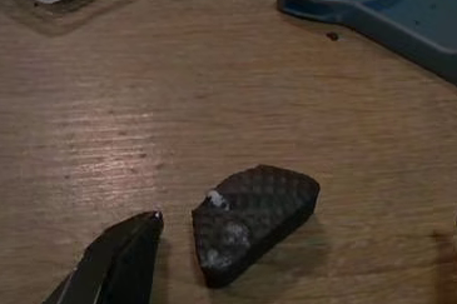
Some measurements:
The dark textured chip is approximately 1.7 cm in width.
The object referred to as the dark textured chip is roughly 2.8 cm long.
